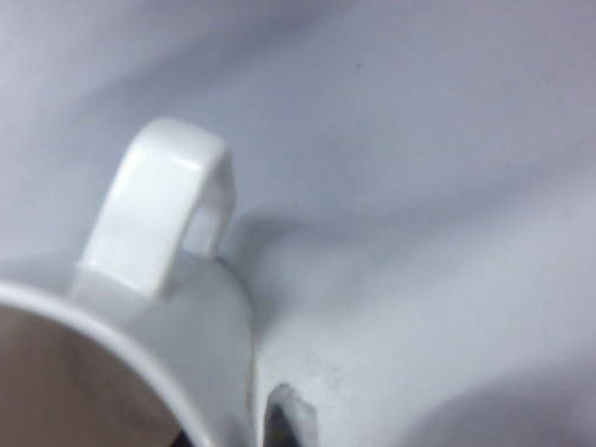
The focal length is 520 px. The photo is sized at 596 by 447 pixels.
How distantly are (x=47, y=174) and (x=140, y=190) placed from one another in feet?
0.38

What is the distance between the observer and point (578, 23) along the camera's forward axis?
18.7 cm

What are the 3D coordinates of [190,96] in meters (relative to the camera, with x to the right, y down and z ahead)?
(-0.039, -0.046, 0.187)

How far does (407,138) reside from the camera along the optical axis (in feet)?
0.62

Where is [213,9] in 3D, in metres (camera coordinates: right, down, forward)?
(-0.030, -0.076, 0.185)

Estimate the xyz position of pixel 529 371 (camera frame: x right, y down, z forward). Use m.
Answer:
(0.084, 0.053, 0.195)

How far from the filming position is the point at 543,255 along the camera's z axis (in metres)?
0.19

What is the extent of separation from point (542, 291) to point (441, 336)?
4.0 cm

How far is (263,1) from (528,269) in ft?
0.44

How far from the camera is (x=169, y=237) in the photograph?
9.2 cm

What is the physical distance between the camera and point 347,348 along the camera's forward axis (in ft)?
0.63

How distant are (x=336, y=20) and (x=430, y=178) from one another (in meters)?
0.07

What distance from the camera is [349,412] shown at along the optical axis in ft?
0.64

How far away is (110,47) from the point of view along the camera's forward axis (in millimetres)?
185

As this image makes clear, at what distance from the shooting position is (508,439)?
19.6cm

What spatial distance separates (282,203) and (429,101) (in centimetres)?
6.4

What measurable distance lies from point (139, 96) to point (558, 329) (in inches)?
6.80

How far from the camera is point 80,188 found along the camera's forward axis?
0.618ft
